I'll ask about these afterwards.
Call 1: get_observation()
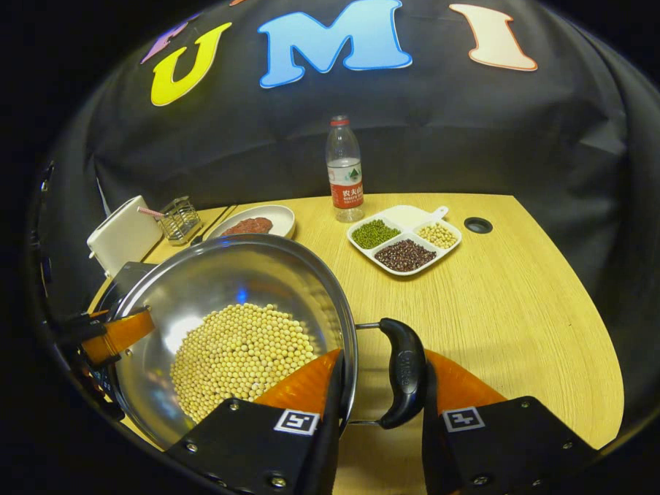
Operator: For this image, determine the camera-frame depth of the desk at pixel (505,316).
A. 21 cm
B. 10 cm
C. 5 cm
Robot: A. 21 cm
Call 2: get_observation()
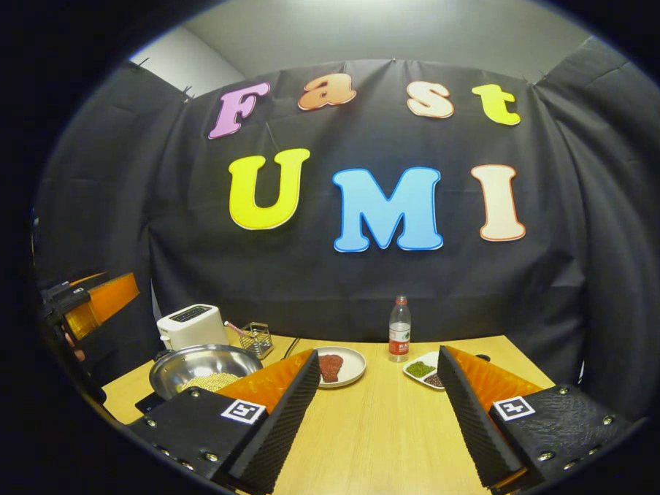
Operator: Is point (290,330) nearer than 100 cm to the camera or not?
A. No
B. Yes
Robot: B. Yes
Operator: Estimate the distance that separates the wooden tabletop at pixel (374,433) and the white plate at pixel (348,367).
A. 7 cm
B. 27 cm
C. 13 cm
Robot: B. 27 cm
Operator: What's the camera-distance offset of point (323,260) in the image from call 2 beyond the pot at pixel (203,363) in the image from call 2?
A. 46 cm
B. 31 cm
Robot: B. 31 cm
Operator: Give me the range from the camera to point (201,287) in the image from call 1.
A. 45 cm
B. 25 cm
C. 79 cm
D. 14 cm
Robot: B. 25 cm
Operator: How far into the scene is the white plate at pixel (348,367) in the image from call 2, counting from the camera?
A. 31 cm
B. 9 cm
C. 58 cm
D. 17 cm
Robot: C. 58 cm
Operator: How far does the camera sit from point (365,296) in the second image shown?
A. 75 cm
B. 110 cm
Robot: A. 75 cm
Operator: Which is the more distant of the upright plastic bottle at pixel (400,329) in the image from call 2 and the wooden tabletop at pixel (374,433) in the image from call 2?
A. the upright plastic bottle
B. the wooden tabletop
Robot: A. the upright plastic bottle
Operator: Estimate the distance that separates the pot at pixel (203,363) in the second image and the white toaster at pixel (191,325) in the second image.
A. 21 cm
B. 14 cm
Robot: B. 14 cm
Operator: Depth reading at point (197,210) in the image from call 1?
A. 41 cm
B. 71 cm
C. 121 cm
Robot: B. 71 cm
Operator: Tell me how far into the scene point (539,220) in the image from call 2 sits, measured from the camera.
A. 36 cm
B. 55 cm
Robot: B. 55 cm
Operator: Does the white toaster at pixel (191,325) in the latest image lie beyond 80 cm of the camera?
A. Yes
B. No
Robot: B. No
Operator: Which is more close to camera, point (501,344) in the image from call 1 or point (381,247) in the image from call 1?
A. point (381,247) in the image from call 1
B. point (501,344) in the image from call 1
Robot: B. point (501,344) in the image from call 1
